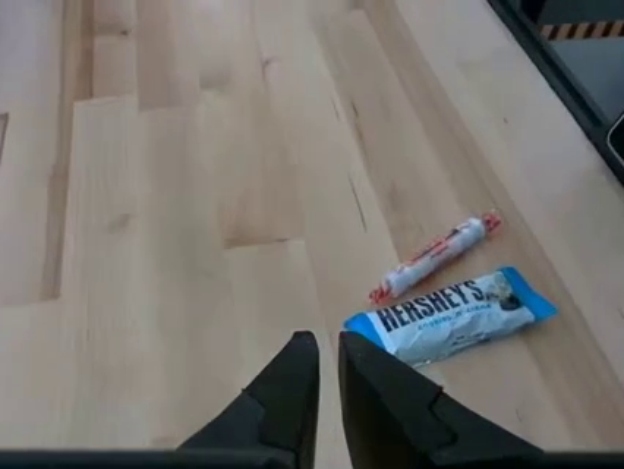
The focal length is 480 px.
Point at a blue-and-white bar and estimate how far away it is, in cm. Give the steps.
Location: (453, 311)
Opposite edges: (440, 288), (460, 351)
Apparent size = √((460 - 440)² + (351 - 288)²) = 66 px
Real size ≈ 3.0 cm
Distance = focal length × real size / apparent size = 480 × 3.0 / 66 = 21.8 cm
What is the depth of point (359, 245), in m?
0.26
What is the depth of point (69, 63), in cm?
34.5
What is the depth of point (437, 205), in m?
0.27
